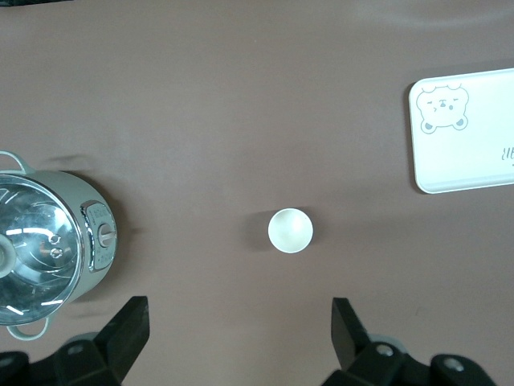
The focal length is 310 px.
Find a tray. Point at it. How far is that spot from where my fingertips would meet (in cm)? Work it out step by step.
Where the fingertips would meet: pixel (240, 314), depth ~ 16.4 cm
Tray: pixel (449, 161), depth ~ 60.9 cm
Ahead = object depth - fingertip depth = 60.9 - 16.4 = 44.5 cm
Right of the fingertips ~ 38.4 cm
Down from the fingertips ~ -13.2 cm
Distance = sqrt(ahead**2 + right**2 + down**2) = sqrt(44.5**2 + 38.4**2 + (-13.2)**2) = 60.2 cm
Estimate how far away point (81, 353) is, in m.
0.10
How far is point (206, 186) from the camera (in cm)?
61.2
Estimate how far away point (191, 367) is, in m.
0.64
